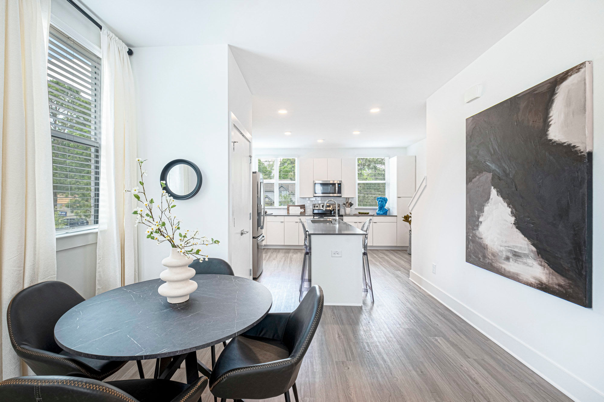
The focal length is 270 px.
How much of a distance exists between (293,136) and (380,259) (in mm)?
3247

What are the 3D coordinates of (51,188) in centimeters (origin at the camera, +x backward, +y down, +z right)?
(-160, -8, -151)

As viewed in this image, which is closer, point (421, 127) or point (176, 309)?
point (176, 309)

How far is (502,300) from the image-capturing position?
7.46 ft

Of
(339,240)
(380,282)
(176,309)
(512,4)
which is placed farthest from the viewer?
(380,282)

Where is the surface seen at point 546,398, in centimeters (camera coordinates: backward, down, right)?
(-170, 127, 156)

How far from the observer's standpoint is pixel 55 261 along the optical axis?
164 centimetres

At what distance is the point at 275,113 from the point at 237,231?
2.34 metres

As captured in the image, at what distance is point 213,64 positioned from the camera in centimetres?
243

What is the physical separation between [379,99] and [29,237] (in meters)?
3.78

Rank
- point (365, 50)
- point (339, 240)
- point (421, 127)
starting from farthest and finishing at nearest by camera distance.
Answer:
point (421, 127) > point (339, 240) > point (365, 50)

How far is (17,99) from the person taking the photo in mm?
1411

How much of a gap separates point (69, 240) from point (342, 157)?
6.20 m

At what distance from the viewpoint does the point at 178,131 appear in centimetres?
244

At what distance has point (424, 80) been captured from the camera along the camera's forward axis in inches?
123

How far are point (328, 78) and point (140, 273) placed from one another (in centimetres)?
283

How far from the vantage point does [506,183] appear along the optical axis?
7.16 feet

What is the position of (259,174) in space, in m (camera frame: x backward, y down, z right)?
(-4.31, -0.43, -0.68)

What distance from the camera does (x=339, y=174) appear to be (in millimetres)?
6949

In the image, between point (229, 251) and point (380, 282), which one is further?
point (380, 282)

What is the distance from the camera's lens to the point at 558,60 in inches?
70.7

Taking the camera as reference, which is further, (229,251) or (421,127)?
(421,127)

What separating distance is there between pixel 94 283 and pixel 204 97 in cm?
180
